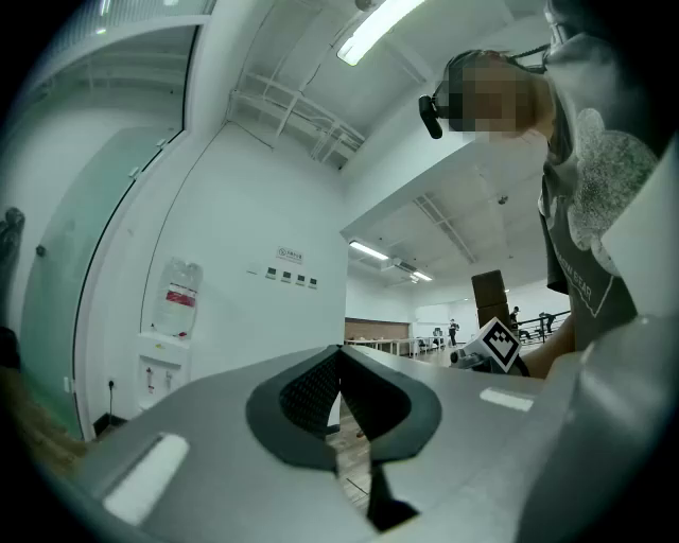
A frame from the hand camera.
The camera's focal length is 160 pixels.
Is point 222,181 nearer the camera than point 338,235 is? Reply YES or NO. YES
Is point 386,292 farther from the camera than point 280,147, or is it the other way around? Point 386,292
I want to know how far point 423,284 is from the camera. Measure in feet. 19.1 ft
